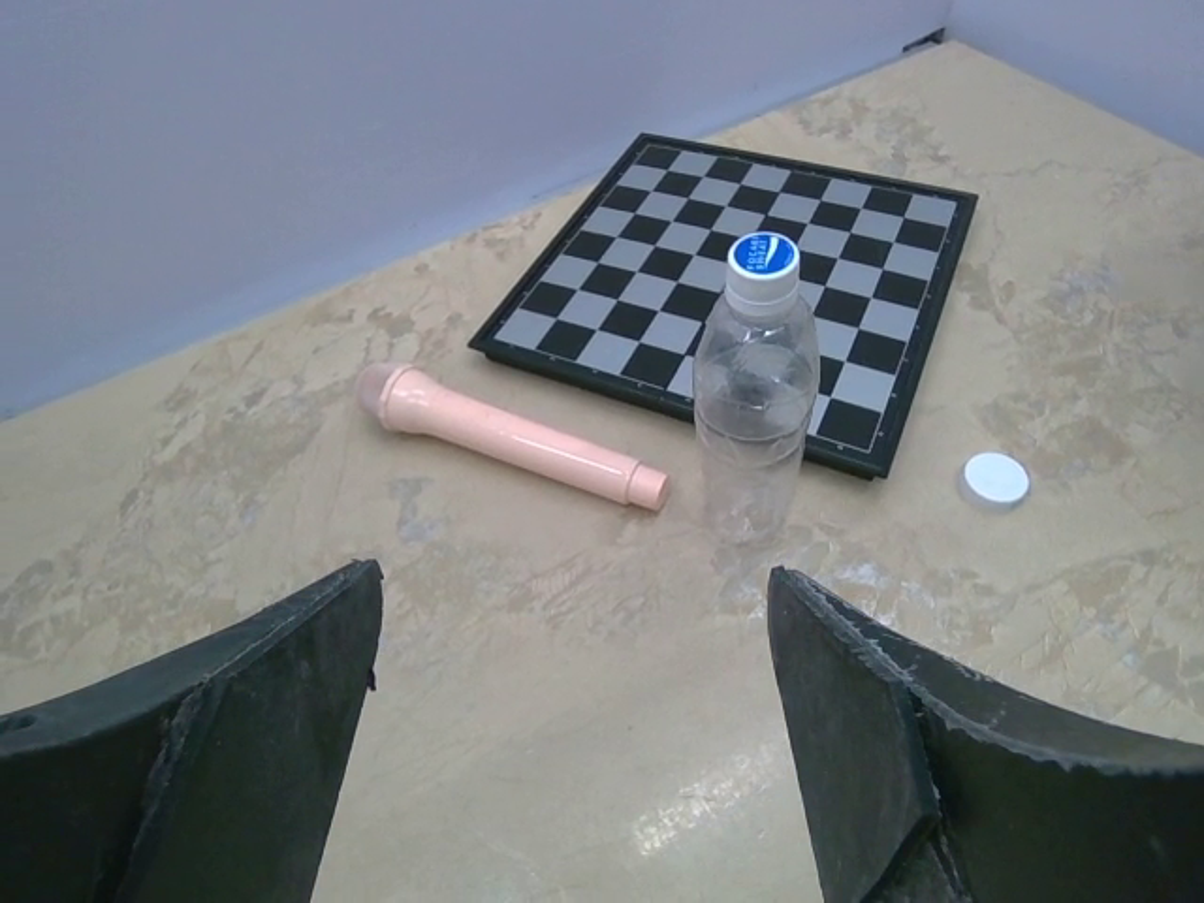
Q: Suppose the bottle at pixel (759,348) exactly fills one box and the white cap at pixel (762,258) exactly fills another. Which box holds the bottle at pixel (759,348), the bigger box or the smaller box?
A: The bigger box.
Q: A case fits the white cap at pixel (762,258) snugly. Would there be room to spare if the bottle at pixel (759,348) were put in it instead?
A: No.
